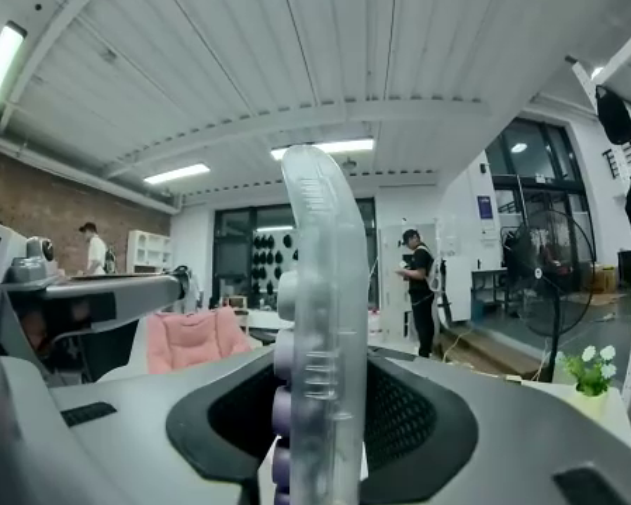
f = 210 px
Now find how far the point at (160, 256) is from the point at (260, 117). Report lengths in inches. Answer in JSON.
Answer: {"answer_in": 142.7}
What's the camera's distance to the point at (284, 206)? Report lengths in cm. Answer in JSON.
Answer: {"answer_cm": 435.8}
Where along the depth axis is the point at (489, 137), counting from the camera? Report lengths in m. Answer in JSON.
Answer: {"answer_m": 1.903}
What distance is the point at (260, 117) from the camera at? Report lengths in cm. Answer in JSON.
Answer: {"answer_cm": 209.4}
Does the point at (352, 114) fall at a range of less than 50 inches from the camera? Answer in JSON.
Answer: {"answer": false}
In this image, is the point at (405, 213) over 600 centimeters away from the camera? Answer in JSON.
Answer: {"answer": false}
